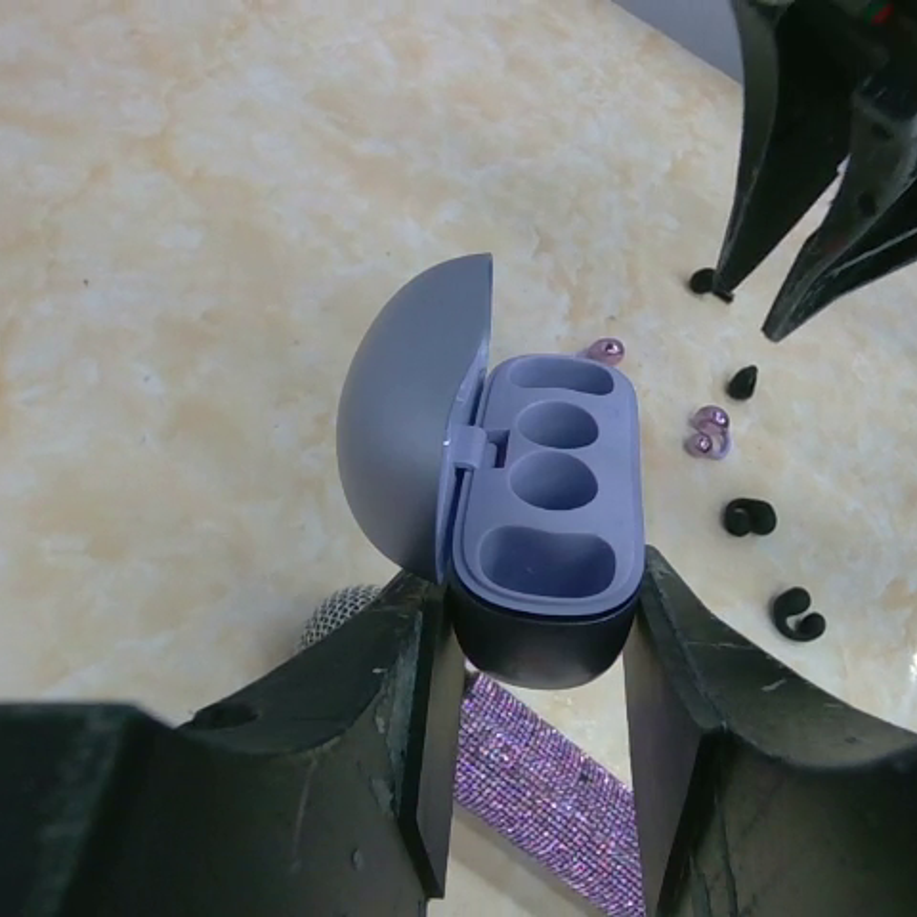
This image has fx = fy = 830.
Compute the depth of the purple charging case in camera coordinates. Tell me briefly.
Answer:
Maybe 4.8 inches.
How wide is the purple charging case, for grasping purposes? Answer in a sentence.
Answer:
It's about 2.3 inches across.
